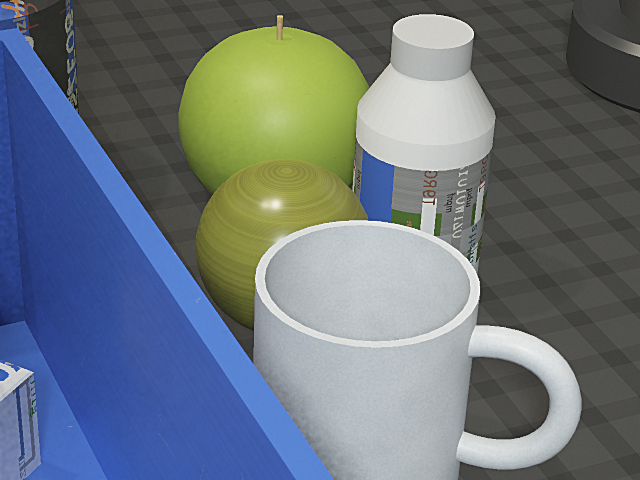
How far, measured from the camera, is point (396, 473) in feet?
1.566

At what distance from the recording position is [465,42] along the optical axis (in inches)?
21.75

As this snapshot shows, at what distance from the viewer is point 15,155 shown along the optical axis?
532mm

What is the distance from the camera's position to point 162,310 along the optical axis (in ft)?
1.322

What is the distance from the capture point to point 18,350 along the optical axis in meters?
0.561

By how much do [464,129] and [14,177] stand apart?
0.539 ft

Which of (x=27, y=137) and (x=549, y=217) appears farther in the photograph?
(x=549, y=217)

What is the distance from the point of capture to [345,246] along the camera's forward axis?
0.509m

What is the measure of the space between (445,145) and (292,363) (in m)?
0.131

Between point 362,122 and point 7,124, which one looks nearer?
point 7,124

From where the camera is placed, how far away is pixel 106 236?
440mm

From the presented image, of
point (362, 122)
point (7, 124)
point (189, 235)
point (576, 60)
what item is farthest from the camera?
point (576, 60)

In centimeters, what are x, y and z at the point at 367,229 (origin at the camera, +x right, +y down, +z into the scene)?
(1.6, -0.4, 50.6)

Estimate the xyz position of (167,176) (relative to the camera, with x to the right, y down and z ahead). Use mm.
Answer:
(-68, -28, 678)

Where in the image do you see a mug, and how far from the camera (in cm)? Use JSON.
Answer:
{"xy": [396, 382], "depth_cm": 45.7}

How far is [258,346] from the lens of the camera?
0.479m

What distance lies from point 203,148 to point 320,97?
53mm

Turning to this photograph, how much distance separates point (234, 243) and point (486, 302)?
0.385 feet
